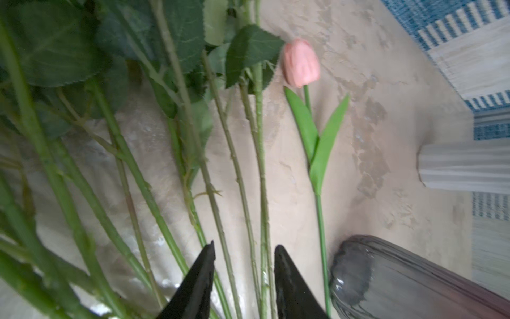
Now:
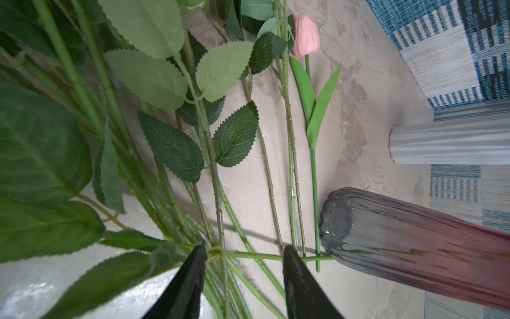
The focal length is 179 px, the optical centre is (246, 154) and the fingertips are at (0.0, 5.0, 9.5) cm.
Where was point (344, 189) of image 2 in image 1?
[360, 239]
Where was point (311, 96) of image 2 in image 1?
[312, 133]
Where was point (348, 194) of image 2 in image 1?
[363, 248]
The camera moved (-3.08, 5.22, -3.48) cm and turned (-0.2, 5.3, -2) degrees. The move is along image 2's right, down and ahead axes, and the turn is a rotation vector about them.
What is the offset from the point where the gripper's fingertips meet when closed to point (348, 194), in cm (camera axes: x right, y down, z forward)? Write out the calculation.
In image 1: (363, 248)
Lens distortion: small
With the camera's turn undone = (363, 248) rotated by (0.2, -5.3, 2) degrees = (337, 246)
Parallax in y = 246 - 194 = 52 px
Pixels from centre = 246 - 154 = 92 px
Depth = (focal length × move down - pixels from centre × move ahead) / parallax = (179 × 5.22 - 92 × (-3.48)) / 52 = (934.38 - (-320.16)) / 52 = 1254.54 / 52 = 24.1 cm
Right of the camera ≈ 13.8 cm
Down from the camera ≈ 5.1 cm
Offset = (right, down, depth) - fingertips = (13.8, 5.1, 24.1) - (0.0, 5.0, 9.5) = (13.8, 0.1, 14.6) cm
Between the fingers? no
